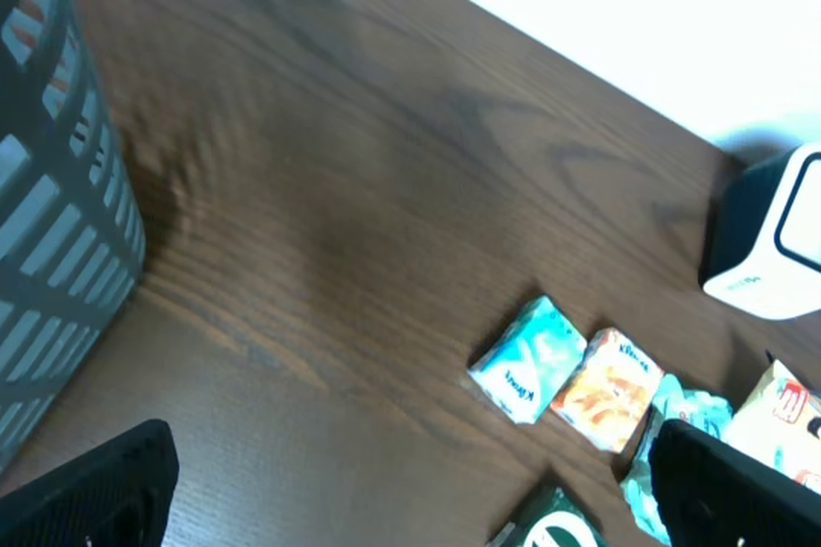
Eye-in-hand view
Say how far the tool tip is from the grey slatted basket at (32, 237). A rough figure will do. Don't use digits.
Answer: one hundred forty-eight millimetres
